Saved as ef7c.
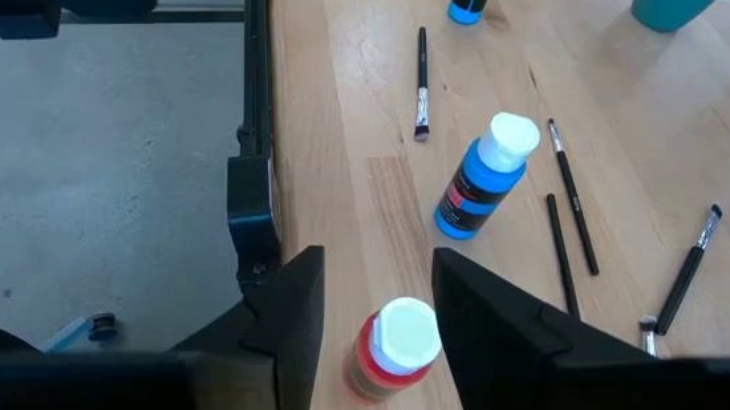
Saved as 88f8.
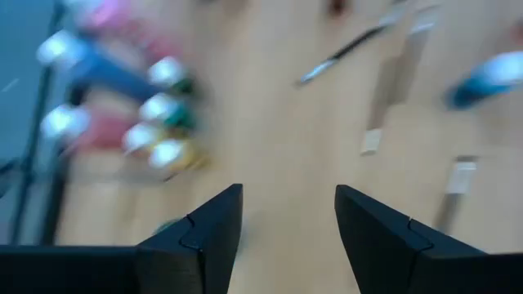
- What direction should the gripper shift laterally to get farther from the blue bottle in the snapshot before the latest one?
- Left
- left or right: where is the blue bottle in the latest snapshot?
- Right
